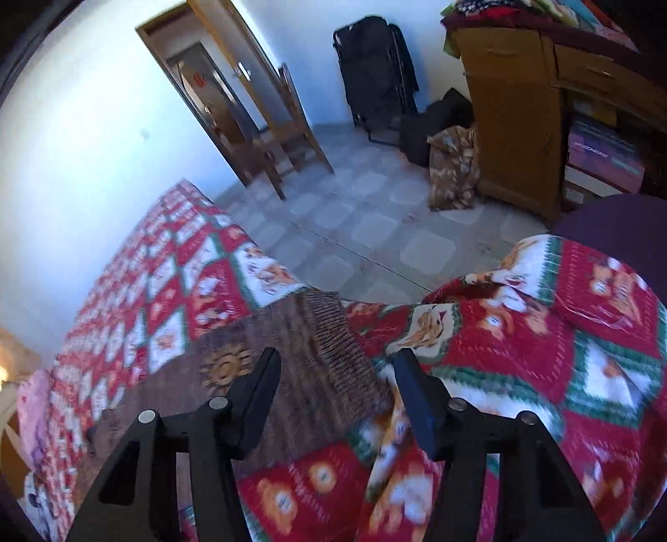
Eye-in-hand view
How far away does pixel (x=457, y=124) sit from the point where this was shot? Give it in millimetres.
908 millimetres.
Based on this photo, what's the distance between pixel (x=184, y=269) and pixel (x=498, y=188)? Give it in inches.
40.1 inches.
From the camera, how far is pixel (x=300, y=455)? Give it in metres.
0.139 metres.
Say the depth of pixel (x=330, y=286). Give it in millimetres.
967 millimetres.
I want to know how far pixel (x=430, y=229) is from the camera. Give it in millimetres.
939 millimetres.
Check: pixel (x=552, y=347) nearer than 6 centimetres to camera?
Nope.
